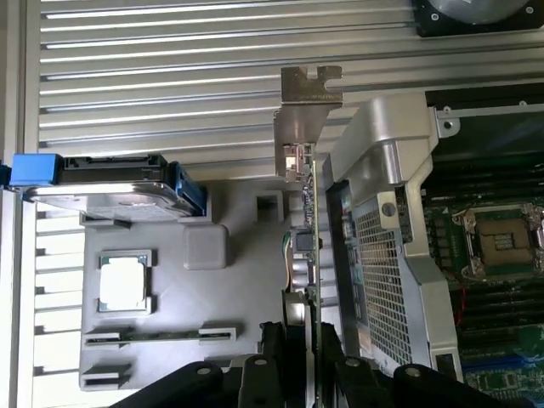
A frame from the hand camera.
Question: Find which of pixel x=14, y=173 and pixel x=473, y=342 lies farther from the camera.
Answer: Pixel x=473, y=342 is the farther one.

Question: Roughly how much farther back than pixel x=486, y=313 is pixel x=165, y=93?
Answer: 5.2 cm farther.

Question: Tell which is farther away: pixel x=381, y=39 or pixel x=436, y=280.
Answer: Pixel x=381, y=39 is the farther one.

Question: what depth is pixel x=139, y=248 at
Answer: Pixel x=139, y=248 sits about 35.2 cm away.

